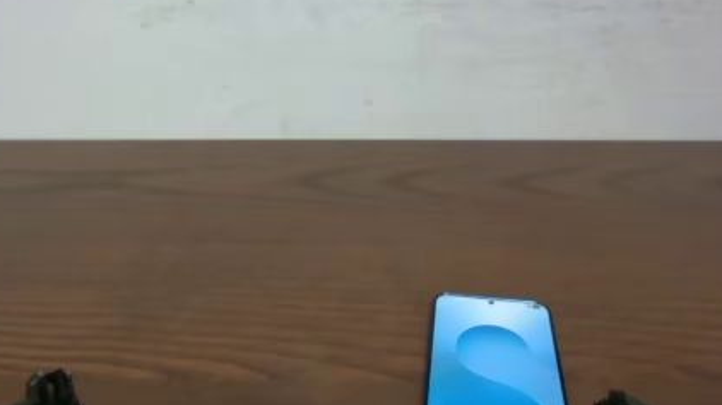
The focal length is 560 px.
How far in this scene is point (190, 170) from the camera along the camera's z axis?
552 millimetres

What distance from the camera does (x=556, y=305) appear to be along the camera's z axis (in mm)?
376

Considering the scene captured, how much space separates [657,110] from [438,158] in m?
0.249

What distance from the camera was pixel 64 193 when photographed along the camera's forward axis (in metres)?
0.507

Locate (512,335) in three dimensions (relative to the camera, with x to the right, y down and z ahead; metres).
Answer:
(0.090, 0.080, 0.333)

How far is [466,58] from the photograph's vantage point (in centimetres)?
58.3

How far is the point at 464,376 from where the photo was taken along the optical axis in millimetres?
307

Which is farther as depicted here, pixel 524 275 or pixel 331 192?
pixel 331 192

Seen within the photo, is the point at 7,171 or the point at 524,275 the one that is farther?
the point at 7,171

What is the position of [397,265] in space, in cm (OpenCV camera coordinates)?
(2.7, 4.7, 41.1)

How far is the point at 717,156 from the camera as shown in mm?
594

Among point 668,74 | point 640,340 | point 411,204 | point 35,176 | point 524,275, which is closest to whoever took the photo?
point 640,340

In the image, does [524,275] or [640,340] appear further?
[524,275]

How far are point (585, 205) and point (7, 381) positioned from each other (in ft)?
1.496

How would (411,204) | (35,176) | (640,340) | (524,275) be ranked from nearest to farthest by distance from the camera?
(640,340) < (524,275) < (411,204) < (35,176)

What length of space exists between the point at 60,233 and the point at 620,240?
45.4 centimetres

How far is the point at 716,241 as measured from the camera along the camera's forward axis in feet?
1.468

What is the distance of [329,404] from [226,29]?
1.325 feet

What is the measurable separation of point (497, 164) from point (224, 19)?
0.308 m

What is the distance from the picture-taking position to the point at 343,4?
554 millimetres

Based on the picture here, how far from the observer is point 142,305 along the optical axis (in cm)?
36.8

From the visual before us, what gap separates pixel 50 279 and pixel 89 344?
0.087 m

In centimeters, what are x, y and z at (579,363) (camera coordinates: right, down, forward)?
(12.9, 9.6, 33.0)
